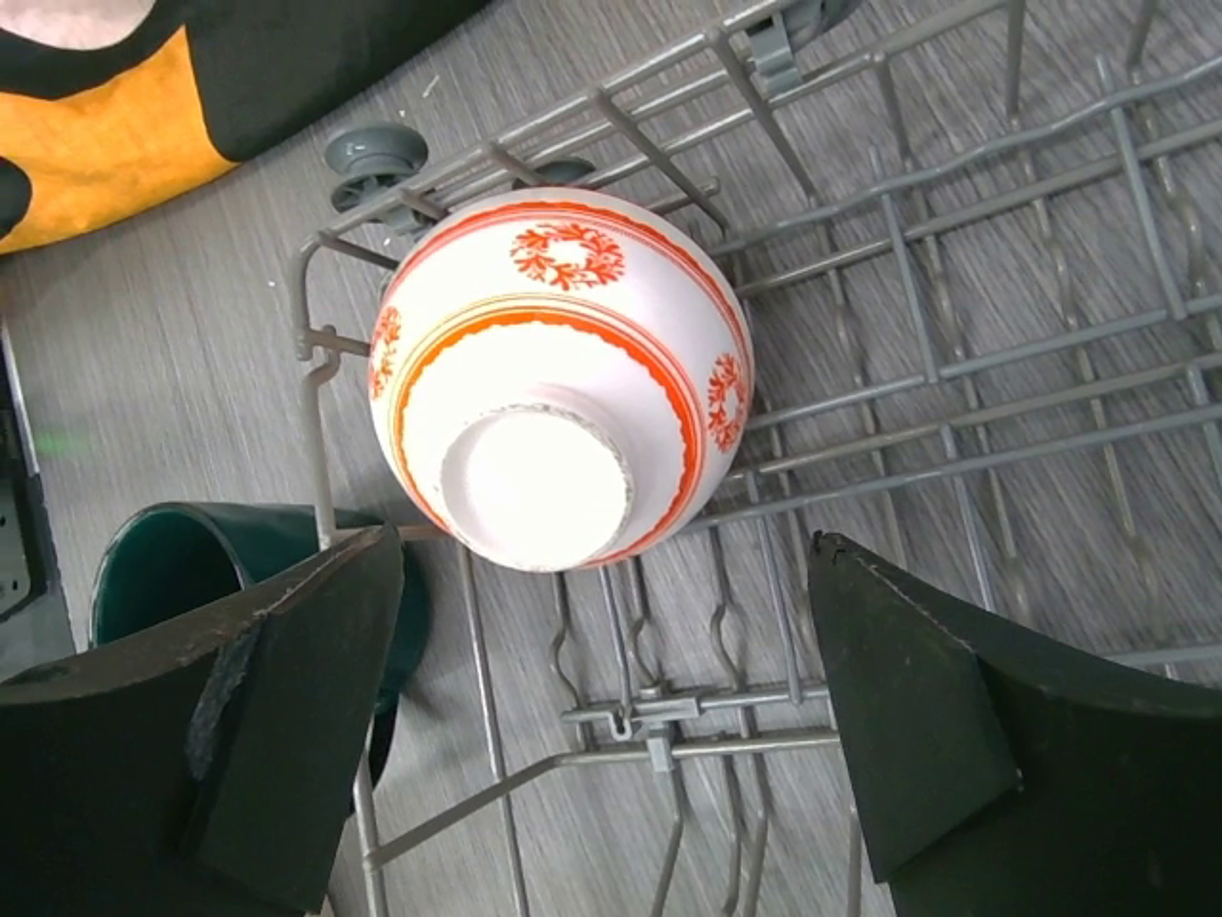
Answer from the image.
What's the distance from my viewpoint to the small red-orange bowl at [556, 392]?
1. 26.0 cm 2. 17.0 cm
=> 2.
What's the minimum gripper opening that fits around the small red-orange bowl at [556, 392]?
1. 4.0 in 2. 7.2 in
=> 1.
